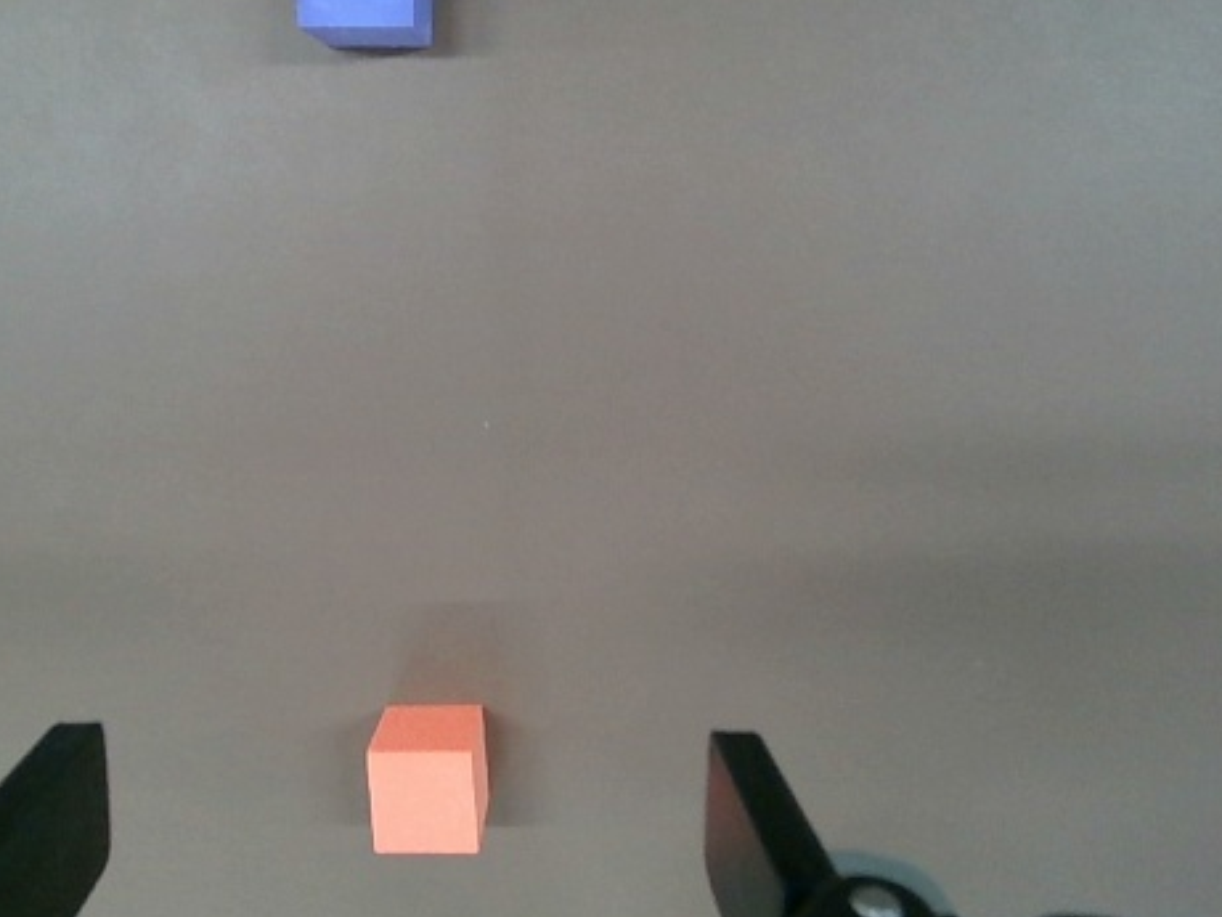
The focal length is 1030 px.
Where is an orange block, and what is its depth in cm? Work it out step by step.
Location: (428, 759)
Edge pixels: (426, 706), (426, 852)
Apparent span = 852 - 706 = 146 px
Real span ≈ 8.1 cm
Depth = focal length · real span / apparent span = 1030 · 8.1 / 146 = 57.1 cm
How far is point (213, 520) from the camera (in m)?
0.630
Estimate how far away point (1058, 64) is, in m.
0.547
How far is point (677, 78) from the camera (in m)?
0.567
